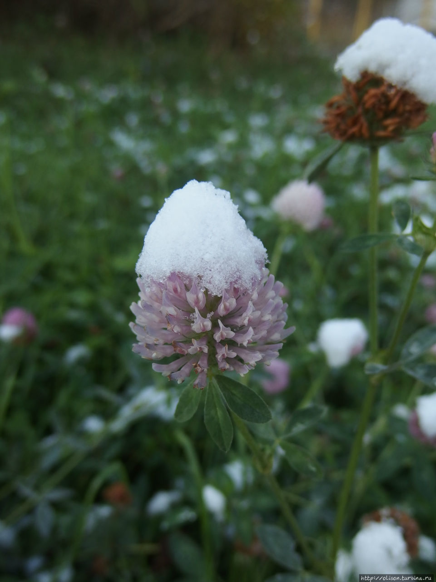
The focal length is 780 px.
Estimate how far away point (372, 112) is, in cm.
15.4
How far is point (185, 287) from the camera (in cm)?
12.8
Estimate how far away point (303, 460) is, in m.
0.146
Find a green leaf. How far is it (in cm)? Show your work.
Pixel: (217, 418)
Opposite edges: (209, 382), (225, 452)
Size in pixels = √((225 - 209)² + (452 - 382)²) = 72 px
Actual size ≈ 1.2 cm
Depth = focal length × actual size / size in pixels = 780 × 1.2 / 72 = 13.0 cm
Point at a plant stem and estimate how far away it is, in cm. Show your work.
Pixel: (373, 347)
Opposite edges: (334, 559), (375, 149)
Size in pixels = √((375 - 334)² + (559 - 149)²) = 412 px
Actual size ≈ 8.8 cm
Depth = focal length × actual size / size in pixels = 780 × 8.8 / 412 = 16.7 cm
